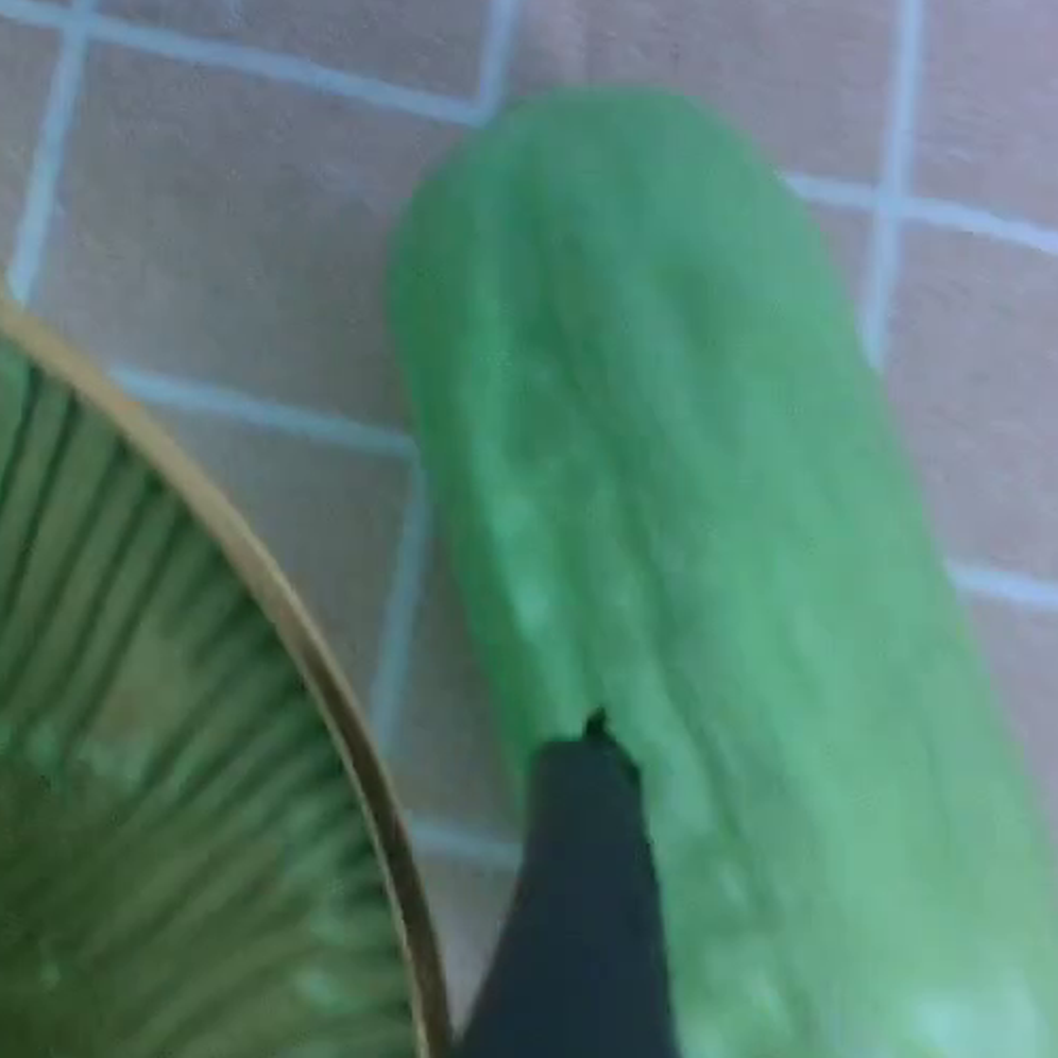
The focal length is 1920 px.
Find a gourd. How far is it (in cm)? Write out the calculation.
Pixel: (723, 578)
Edges: (505, 736), (947, 572)
Span in pixels = √((947 − 505)² + (736 − 572)²) = 471 px
Actual span ≈ 4.4 cm
Distance from the camera = focal length × actual span ÷ span in pixels = 1920 × 4.4 ÷ 471 = 17.9 cm
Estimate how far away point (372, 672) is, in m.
0.208
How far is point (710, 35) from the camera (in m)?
0.229
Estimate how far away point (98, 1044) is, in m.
0.181
